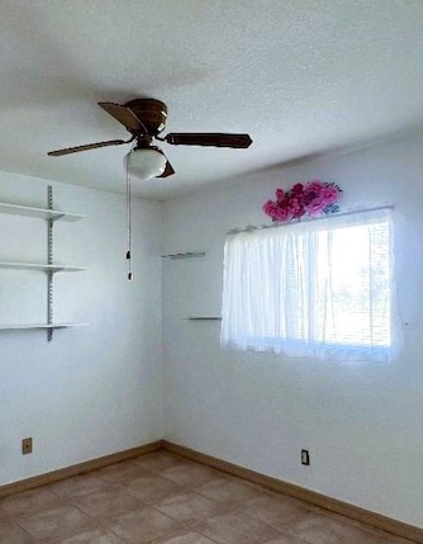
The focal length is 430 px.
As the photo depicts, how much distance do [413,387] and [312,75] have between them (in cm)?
186

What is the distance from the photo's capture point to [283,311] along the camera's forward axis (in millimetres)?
3297

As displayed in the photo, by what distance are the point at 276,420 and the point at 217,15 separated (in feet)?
8.87

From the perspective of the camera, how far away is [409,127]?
2766 millimetres

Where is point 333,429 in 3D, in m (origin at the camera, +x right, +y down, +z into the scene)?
(0.82, 1.11, 3.05)

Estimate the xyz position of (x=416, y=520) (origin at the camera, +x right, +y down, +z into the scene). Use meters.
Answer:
(1.20, 1.51, 2.65)

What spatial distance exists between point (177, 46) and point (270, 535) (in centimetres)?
267

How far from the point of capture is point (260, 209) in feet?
11.7

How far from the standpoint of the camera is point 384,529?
272 centimetres

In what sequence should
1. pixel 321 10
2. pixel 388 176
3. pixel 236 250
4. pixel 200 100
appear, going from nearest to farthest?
pixel 321 10 → pixel 200 100 → pixel 388 176 → pixel 236 250

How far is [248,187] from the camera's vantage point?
3.65 m

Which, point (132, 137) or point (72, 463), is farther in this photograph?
point (72, 463)

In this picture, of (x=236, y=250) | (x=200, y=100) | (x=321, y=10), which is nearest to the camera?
(x=321, y=10)

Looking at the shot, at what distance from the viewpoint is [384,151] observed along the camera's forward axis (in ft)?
9.86

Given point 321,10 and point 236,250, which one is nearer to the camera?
point 321,10

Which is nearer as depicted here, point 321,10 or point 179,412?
point 321,10

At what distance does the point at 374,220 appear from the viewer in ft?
9.71

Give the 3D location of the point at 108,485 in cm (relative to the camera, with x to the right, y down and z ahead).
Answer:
(-83, 171, 317)

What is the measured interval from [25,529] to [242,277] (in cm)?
241

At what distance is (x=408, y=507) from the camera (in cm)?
269

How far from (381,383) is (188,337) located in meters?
1.72

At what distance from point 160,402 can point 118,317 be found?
3.25 feet

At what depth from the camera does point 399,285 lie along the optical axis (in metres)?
2.84
